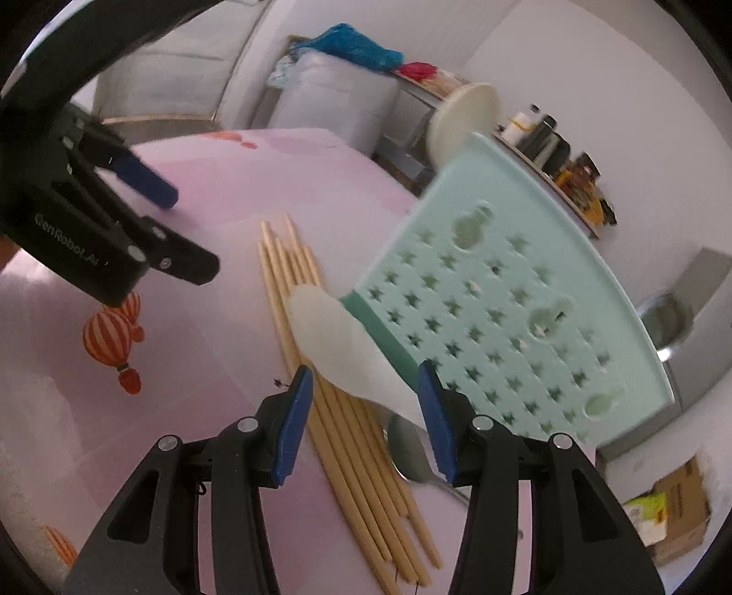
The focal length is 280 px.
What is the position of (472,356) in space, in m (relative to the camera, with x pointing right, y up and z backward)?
(0.061, -0.030, -0.147)

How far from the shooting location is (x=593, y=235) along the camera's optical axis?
677 millimetres

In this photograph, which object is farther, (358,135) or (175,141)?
(358,135)

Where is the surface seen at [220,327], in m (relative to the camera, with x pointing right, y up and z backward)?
(-0.075, -0.014, -0.136)

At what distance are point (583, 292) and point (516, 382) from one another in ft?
0.206

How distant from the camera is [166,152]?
0.639 feet

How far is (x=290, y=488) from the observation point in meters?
0.103

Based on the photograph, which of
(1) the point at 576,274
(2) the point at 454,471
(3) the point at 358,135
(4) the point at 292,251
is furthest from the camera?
(3) the point at 358,135

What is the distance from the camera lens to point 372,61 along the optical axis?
81.2 centimetres

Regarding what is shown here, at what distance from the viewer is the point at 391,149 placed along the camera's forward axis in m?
1.235

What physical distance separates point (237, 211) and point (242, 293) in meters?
0.083

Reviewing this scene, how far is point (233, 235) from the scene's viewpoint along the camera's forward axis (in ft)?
0.595

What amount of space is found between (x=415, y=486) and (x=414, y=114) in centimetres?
209.2

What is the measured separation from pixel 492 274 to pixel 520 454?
87 mm

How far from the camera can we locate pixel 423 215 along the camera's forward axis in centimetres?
13.4

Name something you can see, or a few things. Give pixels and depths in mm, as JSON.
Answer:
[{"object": "spoon", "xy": [408, 454], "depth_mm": 145}]

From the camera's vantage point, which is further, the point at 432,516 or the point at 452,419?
the point at 432,516

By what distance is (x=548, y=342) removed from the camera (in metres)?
0.120
